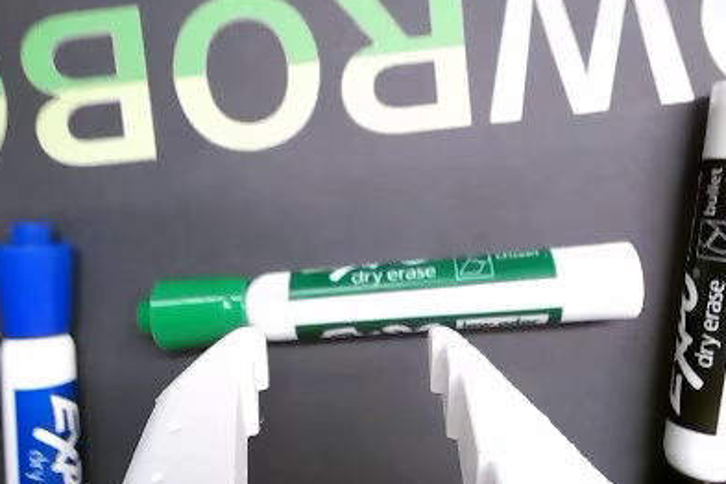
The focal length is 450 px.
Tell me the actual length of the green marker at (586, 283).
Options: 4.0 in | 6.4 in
6.4 in

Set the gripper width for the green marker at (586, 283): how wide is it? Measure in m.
0.022 m

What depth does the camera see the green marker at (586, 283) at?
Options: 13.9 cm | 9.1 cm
13.9 cm

